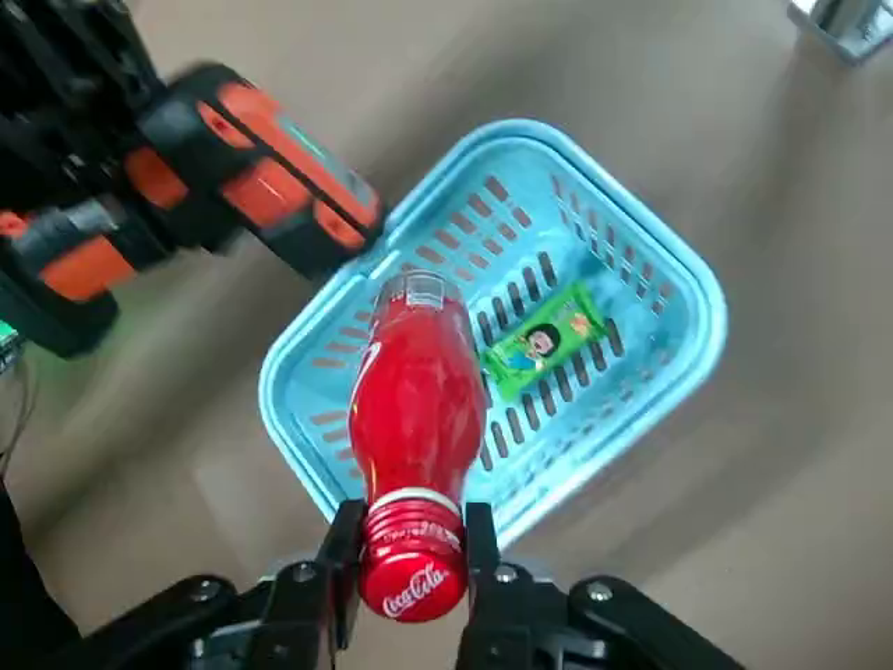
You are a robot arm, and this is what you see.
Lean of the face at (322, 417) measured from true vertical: 5°
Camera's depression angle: 69°
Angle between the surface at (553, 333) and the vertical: 83°
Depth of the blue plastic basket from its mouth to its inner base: 7.0 inches
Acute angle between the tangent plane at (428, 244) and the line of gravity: 7°
